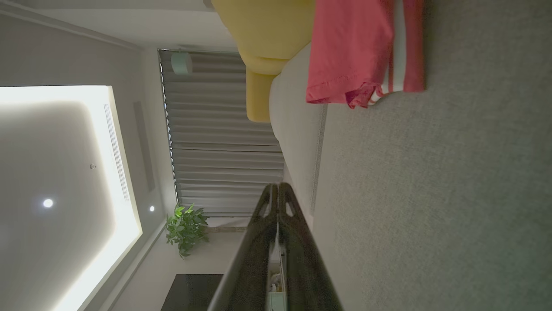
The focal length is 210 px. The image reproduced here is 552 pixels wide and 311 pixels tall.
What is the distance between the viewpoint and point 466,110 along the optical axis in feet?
0.396

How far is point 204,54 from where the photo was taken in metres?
3.370

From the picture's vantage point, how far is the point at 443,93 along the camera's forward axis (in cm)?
13.7

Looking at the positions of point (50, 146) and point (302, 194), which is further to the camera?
point (50, 146)

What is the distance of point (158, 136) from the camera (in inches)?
143.60

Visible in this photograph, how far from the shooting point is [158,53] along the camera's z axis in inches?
130.25

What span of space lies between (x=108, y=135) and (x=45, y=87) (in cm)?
101.8

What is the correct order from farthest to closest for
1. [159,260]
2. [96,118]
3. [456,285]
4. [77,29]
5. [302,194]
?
[159,260], [96,118], [77,29], [302,194], [456,285]

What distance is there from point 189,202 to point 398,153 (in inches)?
173.55

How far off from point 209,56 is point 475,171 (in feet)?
12.394

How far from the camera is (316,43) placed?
22.8 centimetres

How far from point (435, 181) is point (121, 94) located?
3592 millimetres

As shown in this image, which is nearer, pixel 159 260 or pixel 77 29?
pixel 77 29

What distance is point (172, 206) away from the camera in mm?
4056

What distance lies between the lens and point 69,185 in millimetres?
2210

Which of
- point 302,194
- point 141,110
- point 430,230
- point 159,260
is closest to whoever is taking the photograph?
point 430,230

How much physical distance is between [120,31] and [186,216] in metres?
2.545

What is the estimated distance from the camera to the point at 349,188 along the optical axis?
25.3 cm

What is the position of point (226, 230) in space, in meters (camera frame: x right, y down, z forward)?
(-0.830, 1.273, 3.509)

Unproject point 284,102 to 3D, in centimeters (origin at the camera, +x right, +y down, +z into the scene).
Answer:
(4.3, -26.8, 110.5)

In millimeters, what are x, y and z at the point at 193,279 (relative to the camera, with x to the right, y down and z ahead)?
(-1097, 1635, 2671)

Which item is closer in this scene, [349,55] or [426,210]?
[426,210]

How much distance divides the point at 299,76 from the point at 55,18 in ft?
7.518
